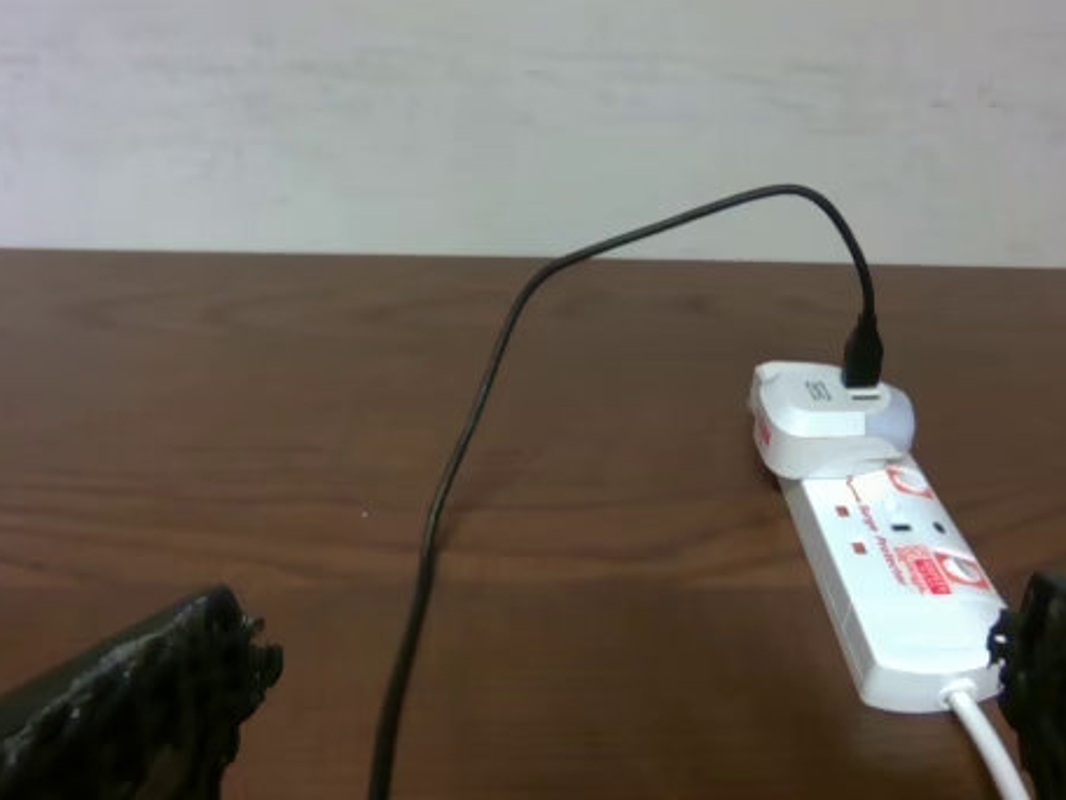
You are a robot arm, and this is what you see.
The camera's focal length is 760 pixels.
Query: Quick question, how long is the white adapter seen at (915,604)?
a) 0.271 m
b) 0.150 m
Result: b
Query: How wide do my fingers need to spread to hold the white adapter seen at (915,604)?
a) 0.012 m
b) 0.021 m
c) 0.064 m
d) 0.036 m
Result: c
